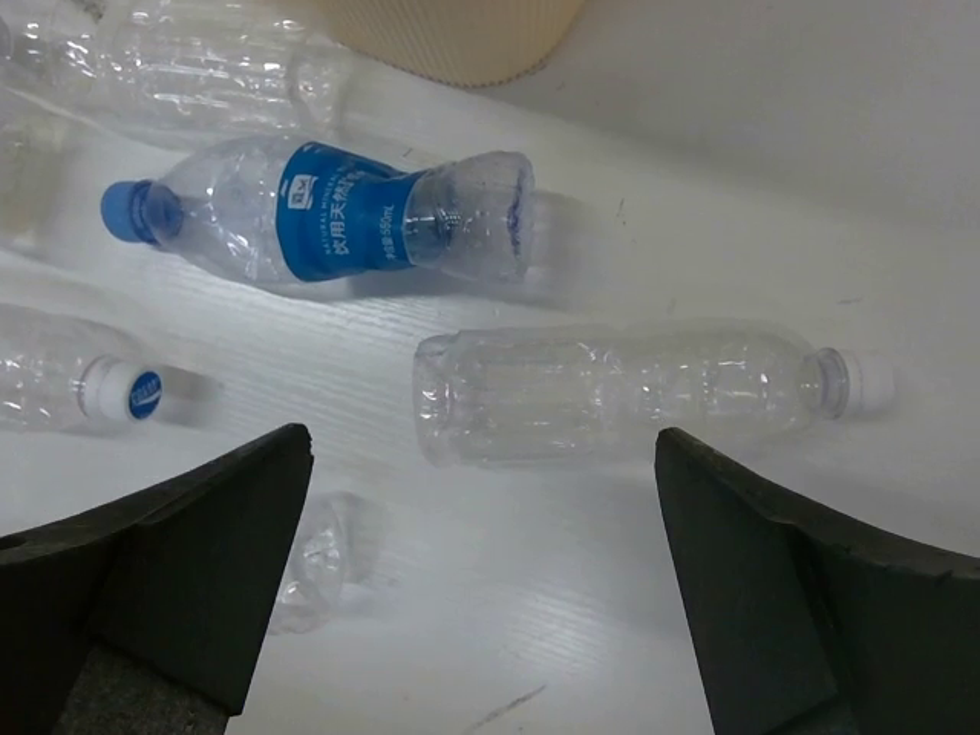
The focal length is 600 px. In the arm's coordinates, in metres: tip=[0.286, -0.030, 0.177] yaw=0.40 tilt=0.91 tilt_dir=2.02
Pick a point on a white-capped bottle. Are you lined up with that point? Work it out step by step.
White-capped bottle: at (506, 397)
Spot straight below the gripper: (518, 411)
Error right in the picture ≈ -0.006 m
Error up in the picture ≈ 0.007 m
Picture right, in the arm's axes = (cos(yaw), sin(yaw)) = (cos(0.40), sin(0.40)) = (0.921, 0.389)
Picture up, in the arm's axes = (-sin(yaw), cos(yaw)) = (-0.389, 0.921)
Move = error right × picture right + error up × picture up = -0.006 × (0.921, 0.389) + 0.007 × (-0.389, 0.921) = (-0.008, 0.004) m
Goal = tip + move = (0.286, -0.030) + (-0.008, 0.004) = (0.278, -0.026) m
Length of the move = √((-0.008)² + 0.004²) = 0.009 m
Lined up (within 0.02 m)? 0.009 < 0.02, so yes
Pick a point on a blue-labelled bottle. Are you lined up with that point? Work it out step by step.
Blue-labelled bottle: at (270, 210)
Spot straight below the gripper: (518, 411)
Error right in the picture ≈ -0.105 m
Error up in the picture ≈ 0.090 m
Picture right, in the arm's axes = (cos(yaw), sin(yaw)) = (cos(0.40), sin(0.40)) = (0.921, 0.389)
Picture up, in the arm's axes = (-sin(yaw), cos(yaw)) = (-0.389, 0.921)
Move = error right × picture right + error up × picture up = -0.105 × (0.921, 0.389) + 0.090 × (-0.389, 0.921) = (-0.132, 0.042) m
Goal = tip + move = (0.286, -0.030) + (-0.132, 0.042) = (0.154, 0.012) m
Length of the move = √((-0.132)² + 0.042²) = 0.139 m
Lined up (within 0.02 m)? 0.139 ≥ 0.02, so no
